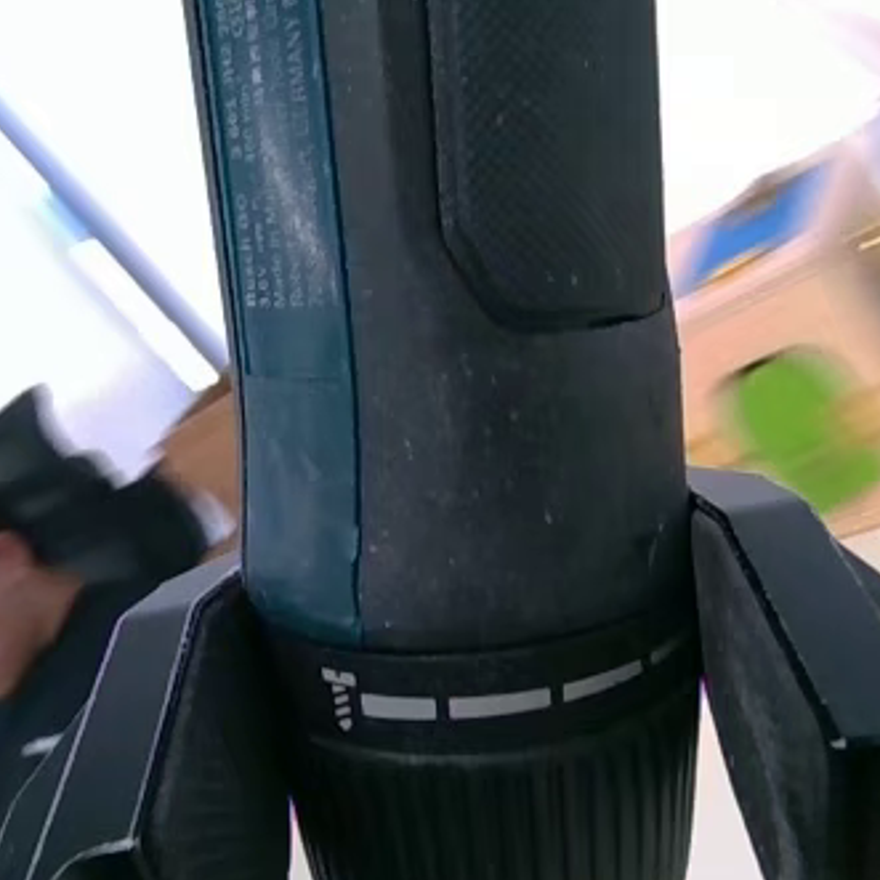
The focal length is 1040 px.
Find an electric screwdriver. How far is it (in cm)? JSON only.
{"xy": [426, 62], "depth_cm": 6.7}
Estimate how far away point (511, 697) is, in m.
0.077
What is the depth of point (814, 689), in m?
0.062
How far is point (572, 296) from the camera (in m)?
0.072
